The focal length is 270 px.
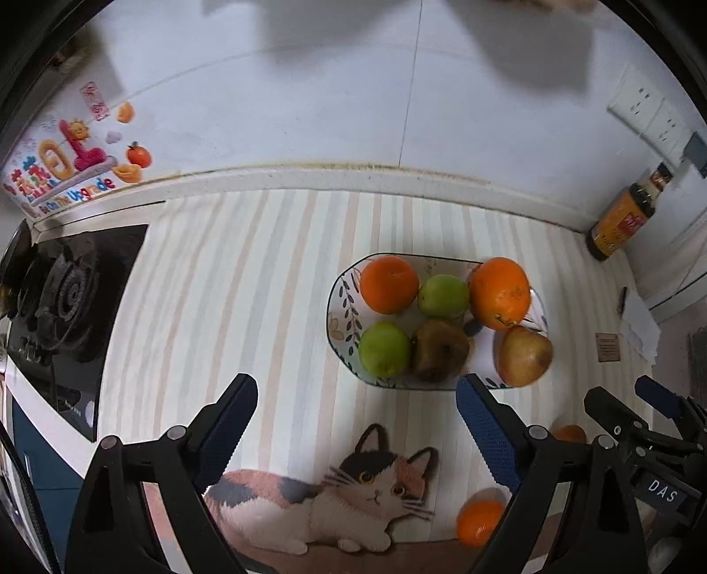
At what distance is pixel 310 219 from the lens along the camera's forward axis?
0.376 m

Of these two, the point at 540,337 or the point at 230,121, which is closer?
the point at 540,337

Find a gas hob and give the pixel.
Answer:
(66, 300)

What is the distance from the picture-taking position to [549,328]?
313 millimetres

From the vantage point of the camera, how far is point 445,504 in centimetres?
23.2

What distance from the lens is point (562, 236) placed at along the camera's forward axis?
377 mm

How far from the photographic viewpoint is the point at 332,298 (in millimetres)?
299

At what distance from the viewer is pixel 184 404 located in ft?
0.898

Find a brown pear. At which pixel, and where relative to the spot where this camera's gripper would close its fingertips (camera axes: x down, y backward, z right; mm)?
(439, 350), offset (11, -102, 76)

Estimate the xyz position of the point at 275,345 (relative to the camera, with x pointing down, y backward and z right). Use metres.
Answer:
(0.053, -0.307, -0.095)

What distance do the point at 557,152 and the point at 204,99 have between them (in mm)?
494

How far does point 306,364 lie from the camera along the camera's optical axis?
0.299 meters

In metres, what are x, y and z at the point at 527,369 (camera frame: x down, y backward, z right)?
(0.070, -0.227, 0.174)

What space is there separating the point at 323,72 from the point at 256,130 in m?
0.130

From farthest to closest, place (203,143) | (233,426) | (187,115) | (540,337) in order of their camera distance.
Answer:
(203,143) → (187,115) → (540,337) → (233,426)

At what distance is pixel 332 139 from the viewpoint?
322 mm

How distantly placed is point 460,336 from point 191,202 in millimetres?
472

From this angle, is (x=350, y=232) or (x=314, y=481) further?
(x=350, y=232)

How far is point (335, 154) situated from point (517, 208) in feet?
1.010

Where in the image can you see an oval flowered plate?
(340, 318)
